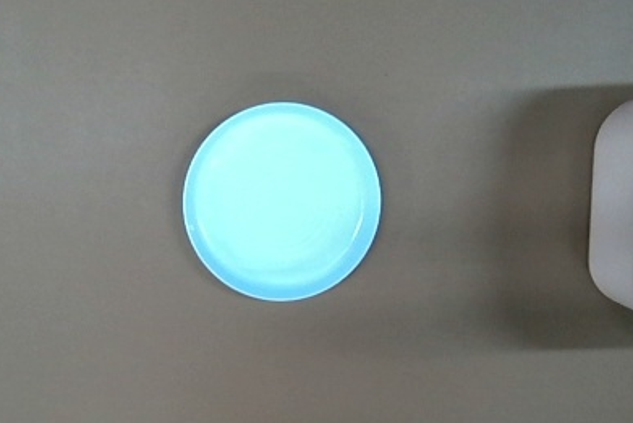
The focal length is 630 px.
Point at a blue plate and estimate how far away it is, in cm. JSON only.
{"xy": [280, 196], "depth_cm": 60.2}
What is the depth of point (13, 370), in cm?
63.5
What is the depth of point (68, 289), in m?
0.622
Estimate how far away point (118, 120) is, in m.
0.596
